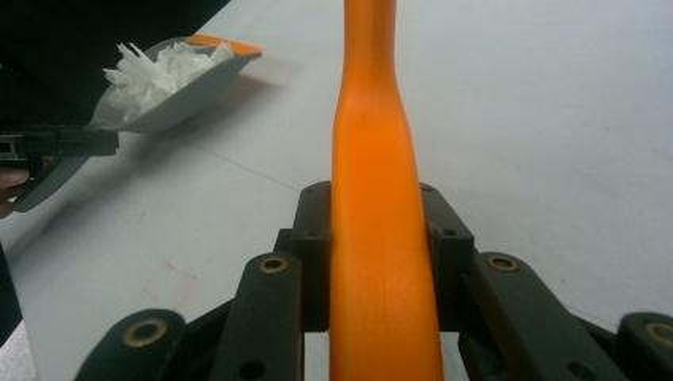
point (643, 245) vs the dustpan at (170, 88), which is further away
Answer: dustpan at (170, 88)
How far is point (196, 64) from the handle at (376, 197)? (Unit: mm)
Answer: 296
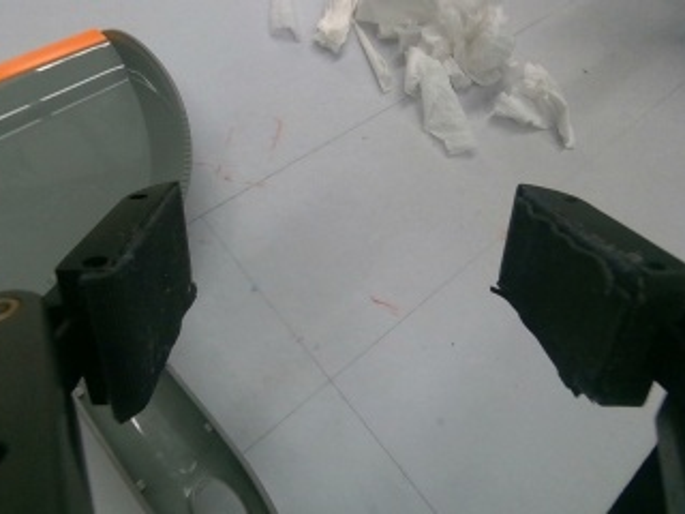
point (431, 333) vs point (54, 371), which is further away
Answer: point (431, 333)
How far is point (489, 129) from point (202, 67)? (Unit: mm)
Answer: 159
